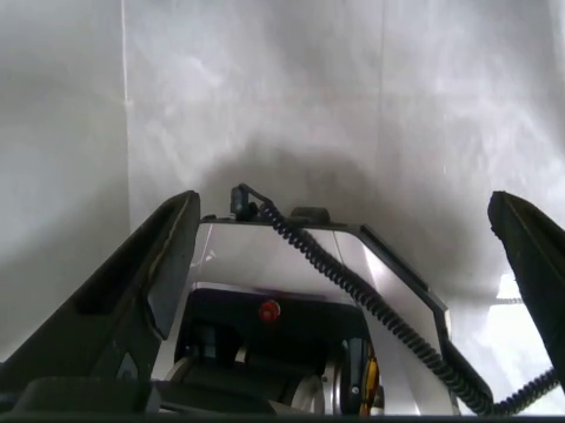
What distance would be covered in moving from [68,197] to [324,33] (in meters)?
0.57

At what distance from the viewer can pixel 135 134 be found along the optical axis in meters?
0.88

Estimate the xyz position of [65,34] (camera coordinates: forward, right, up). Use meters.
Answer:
(0.732, -0.390, 0.321)

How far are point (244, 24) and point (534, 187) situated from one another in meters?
0.60

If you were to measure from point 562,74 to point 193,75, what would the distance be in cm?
66.8

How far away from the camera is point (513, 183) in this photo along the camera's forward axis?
23.75 inches

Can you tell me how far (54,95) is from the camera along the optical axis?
72.6cm

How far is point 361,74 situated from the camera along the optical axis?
679mm

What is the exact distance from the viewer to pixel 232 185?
797mm

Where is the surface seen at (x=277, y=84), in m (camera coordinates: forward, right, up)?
(0.743, -0.009, 0.245)

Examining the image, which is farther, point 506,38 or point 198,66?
point 198,66

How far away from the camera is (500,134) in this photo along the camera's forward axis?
1.977 feet

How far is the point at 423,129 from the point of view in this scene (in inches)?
25.46

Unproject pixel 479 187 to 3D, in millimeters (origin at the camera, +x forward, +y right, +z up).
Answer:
(625, 333, 41)

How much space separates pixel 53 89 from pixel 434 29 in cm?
67.4

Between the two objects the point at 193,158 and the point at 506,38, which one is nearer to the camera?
the point at 506,38

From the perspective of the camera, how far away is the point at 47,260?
74.0cm

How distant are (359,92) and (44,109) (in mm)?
554

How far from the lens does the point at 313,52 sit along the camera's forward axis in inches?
27.93

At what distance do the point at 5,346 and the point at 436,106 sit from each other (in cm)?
82.7
